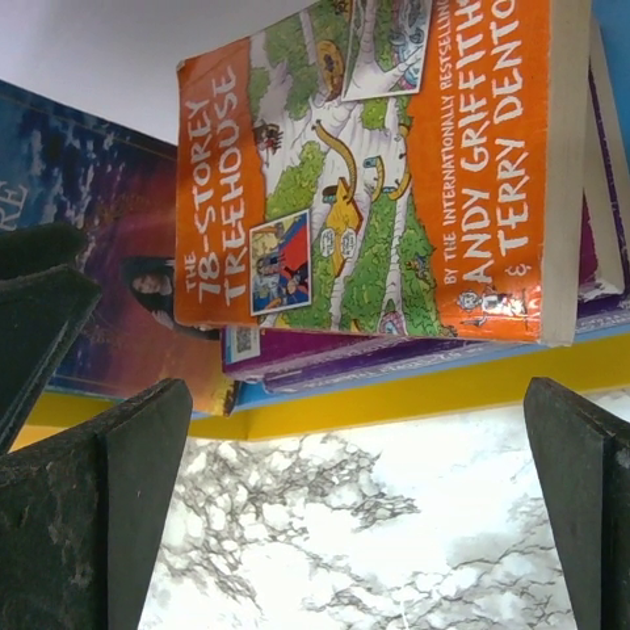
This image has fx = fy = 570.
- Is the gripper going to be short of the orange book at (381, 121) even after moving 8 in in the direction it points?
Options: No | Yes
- No
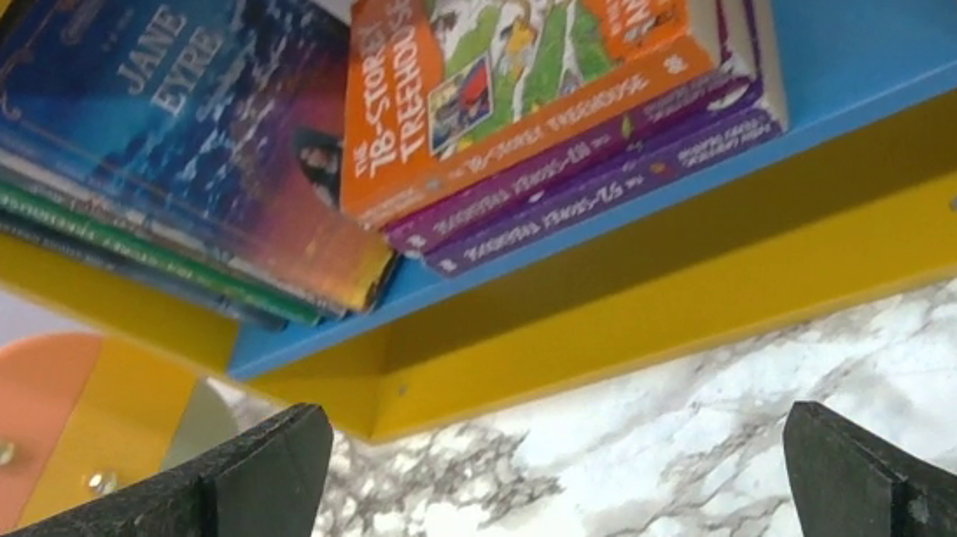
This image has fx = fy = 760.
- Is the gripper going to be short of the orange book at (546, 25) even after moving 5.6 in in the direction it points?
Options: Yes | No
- Yes
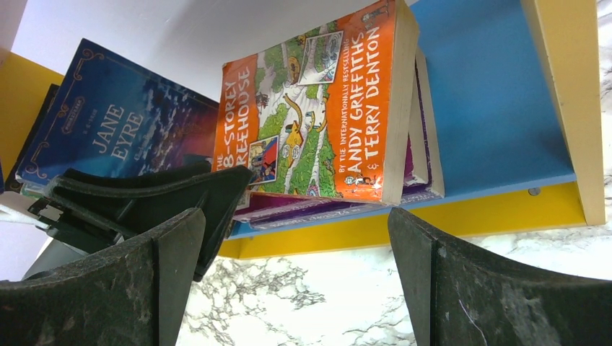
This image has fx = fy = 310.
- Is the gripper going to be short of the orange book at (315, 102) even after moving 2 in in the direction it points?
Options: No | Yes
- Yes
